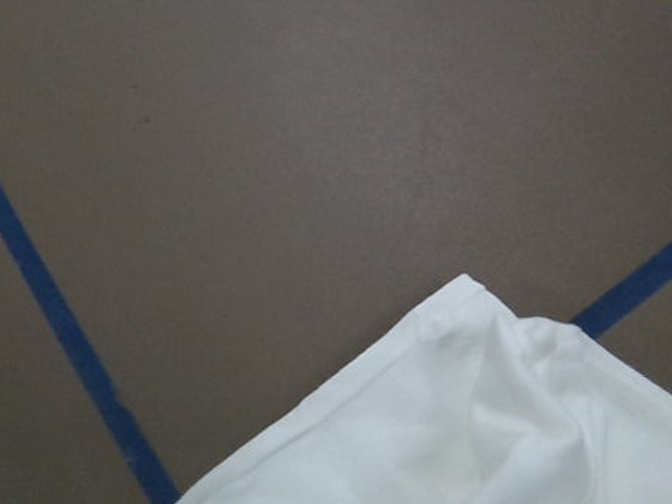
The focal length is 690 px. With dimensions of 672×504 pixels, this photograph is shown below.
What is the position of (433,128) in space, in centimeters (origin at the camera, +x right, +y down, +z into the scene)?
(3.9, -4.9, 27.7)

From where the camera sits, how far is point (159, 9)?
0.33 metres

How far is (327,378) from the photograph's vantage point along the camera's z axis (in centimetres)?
24.4

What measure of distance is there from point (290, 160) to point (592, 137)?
4.62 inches

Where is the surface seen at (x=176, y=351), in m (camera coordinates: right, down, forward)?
(-0.060, 0.038, 0.260)

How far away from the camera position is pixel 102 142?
12.15 inches

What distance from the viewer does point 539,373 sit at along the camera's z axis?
22.6cm

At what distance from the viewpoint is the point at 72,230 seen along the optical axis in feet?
0.96

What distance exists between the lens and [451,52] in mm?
289

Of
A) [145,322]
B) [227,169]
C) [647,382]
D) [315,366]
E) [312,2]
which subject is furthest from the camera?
[312,2]

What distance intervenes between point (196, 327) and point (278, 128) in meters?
0.09

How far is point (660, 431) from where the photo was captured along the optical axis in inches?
8.32

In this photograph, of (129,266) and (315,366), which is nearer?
(315,366)

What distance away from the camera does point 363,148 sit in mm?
280

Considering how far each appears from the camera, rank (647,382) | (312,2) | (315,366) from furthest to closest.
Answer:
1. (312,2)
2. (315,366)
3. (647,382)

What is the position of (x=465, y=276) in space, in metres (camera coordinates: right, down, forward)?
(0.046, 0.009, 0.247)

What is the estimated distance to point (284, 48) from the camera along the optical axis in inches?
12.16

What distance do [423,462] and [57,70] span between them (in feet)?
0.81

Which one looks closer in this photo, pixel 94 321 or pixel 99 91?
pixel 94 321

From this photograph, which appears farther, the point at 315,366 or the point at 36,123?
the point at 36,123

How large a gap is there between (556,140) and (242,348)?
14.2cm

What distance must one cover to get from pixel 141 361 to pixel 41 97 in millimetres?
146

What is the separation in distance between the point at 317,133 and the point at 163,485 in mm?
149
